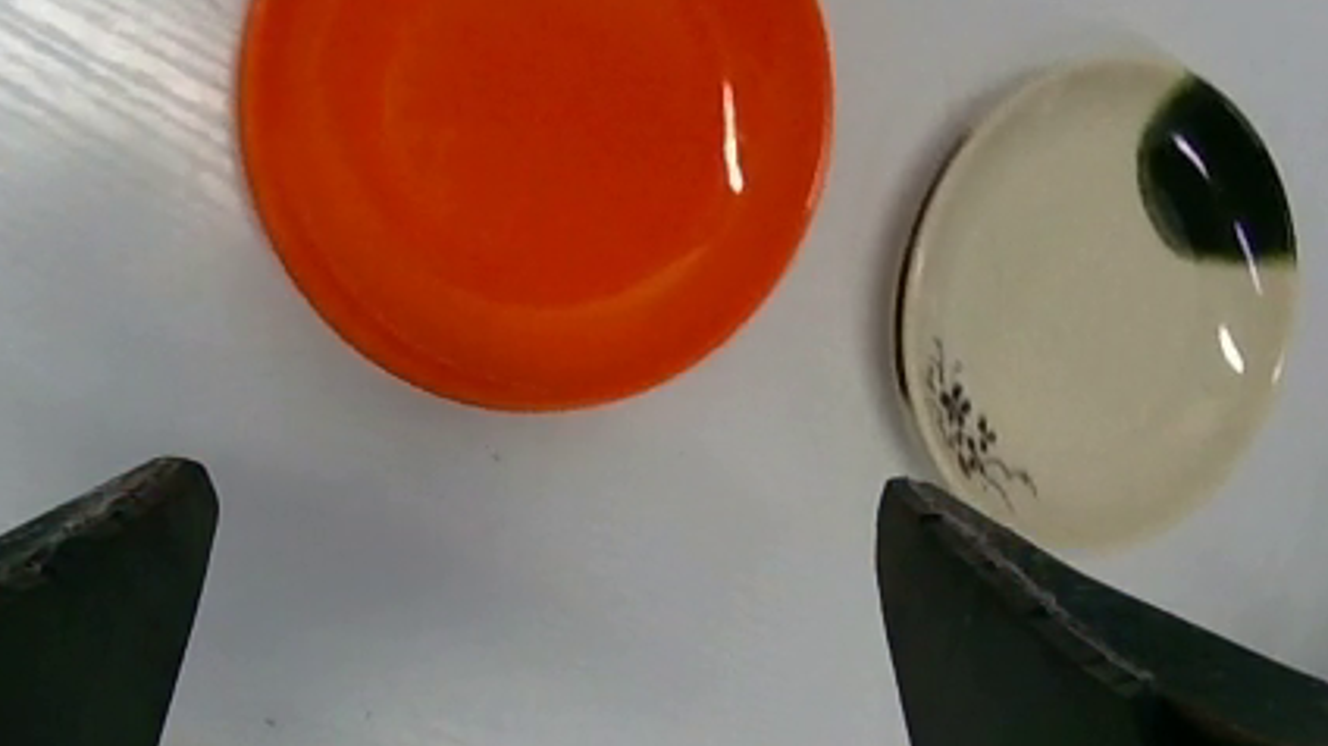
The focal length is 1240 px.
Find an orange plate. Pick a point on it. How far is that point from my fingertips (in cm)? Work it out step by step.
Where the fingertips would meet: at (535, 497), depth ~ 14.9 cm
Orange plate: at (530, 95), depth ~ 31.3 cm
Forward = object depth - fingertip depth = 31.3 - 14.9 = 16.4 cm
Right of the fingertips ~ -0.8 cm
Down from the fingertips ~ -8.4 cm
Straight-line distance = sqrt(forward**2 + right**2 + down**2) = sqrt(16.4**2 + (-0.8)**2 + (-8.4)**2) = 18.4 cm
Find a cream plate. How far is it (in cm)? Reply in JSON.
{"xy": [1104, 302], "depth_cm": 38.8}
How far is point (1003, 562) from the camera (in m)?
0.110
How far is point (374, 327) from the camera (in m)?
0.303
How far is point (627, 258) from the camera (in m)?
0.328
